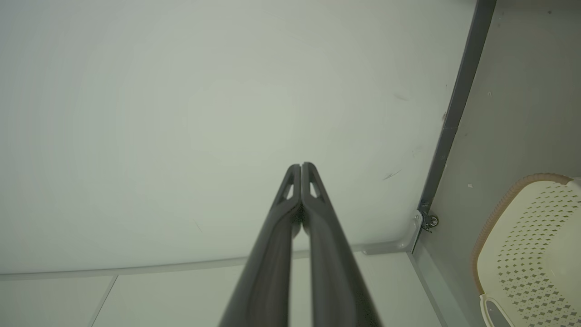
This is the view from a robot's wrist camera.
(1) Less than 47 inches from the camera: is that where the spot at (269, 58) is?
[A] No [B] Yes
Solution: [B]
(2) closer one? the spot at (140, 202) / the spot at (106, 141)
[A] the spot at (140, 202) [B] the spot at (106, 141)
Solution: [B]
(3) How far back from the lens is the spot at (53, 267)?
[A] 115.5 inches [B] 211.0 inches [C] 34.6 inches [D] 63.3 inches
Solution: [C]
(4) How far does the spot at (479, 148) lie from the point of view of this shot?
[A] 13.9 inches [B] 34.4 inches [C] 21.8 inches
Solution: [C]
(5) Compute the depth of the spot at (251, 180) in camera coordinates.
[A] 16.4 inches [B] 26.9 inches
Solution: [B]
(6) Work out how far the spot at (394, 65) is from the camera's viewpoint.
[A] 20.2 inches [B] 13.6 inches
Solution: [A]
